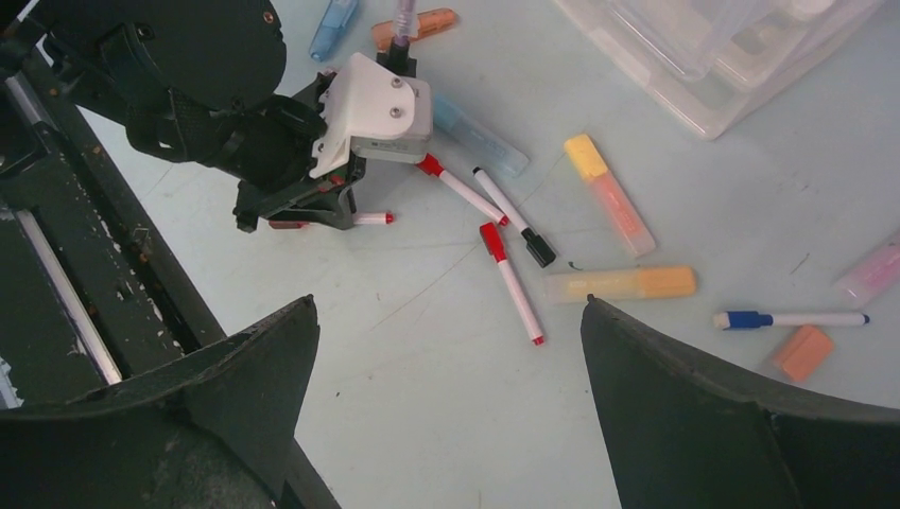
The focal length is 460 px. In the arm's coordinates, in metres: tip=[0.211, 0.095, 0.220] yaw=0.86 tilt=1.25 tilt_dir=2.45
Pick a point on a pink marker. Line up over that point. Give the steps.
Pink marker: at (445, 175)
Going straight down, the gripper lands at: (466, 373)
Offset right in the image ≈ -0.016 m
Offset up in the image ≈ 0.166 m
Image right, in the arm's axes = (cos(yaw), sin(yaw)) = (cos(0.86), sin(0.86)) = (0.652, 0.758)
Image up, in the arm's axes = (-sin(yaw), cos(yaw)) = (-0.758, 0.652)
Move = offset right * image right + offset up * image up = -0.016 * (0.652, 0.758) + 0.166 * (-0.758, 0.652) = (-0.136, 0.096) m
Target = tip + move = (0.211, 0.095) + (-0.136, 0.096) = (0.075, 0.191) m
Distance to move = sqrt((-0.136)^2 + 0.096^2) = 0.166 m
Lined up to begin with (within 0.02 m)? 0.166 >= 0.02, so no
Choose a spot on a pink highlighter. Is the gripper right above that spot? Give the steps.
Pink highlighter: at (583, 153)
Going straight down, the gripper lands at: (466, 373)
Offset right in the image ≈ 0.101 m
Offset up in the image ≈ 0.180 m
Image right, in the arm's axes = (cos(yaw), sin(yaw)) = (cos(0.86), sin(0.86)) = (0.652, 0.758)
Image up, in the arm's axes = (-sin(yaw), cos(yaw)) = (-0.758, 0.652)
Move = offset right * image right + offset up * image up = 0.101 * (0.652, 0.758) + 0.180 * (-0.758, 0.652) = (-0.071, 0.194) m
Target = tip + move = (0.211, 0.095) + (-0.071, 0.194) = (0.140, 0.289) m
Distance to move = sqrt((-0.071)^2 + 0.194^2) = 0.207 m
Lined up (within 0.02 m)? 0.207 >= 0.02, so no
